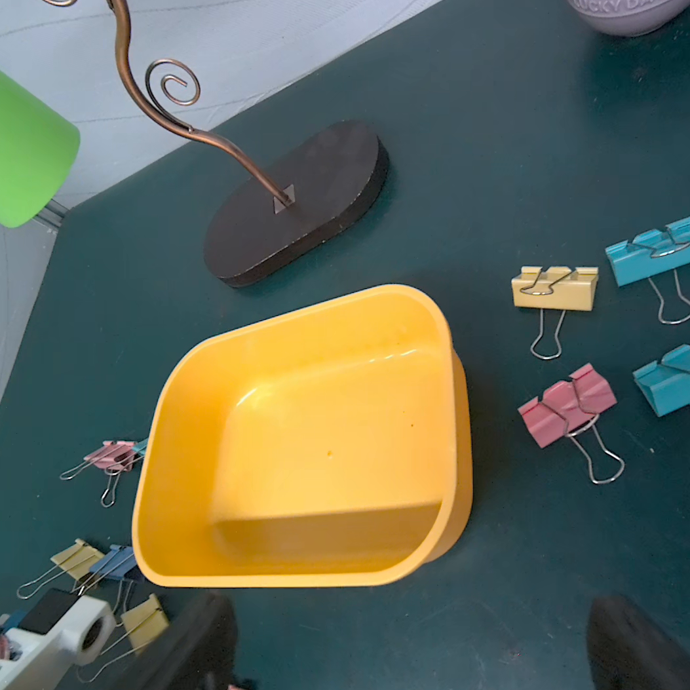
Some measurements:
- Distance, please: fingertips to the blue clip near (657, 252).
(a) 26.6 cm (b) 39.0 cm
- (a)
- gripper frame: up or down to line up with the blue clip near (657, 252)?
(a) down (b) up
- (b)
